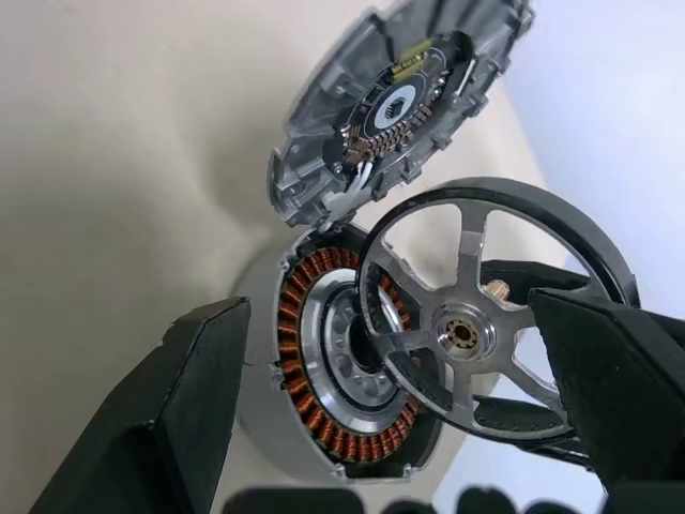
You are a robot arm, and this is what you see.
**How far off is pixel x=35, y=86 from pixel x=203, y=46?
A: 7 cm
B: 4 cm**
A

**How far into the scene is pixel x=2, y=307, counting from the camera?
A: 2 cm
B: 1 cm
C: 4 cm
D: 9 cm**
D

**what depth is pixel x=202, y=224 at
A: 14 cm
B: 6 cm**
A

**Could you estimate how far pixel x=23, y=432 is from the camera?
A: 5 cm
B: 9 cm
C: 31 cm
D: 17 cm**
B

**Give me the range from the camera to pixel x=203, y=46.
A: 16 cm
B: 11 cm**
A

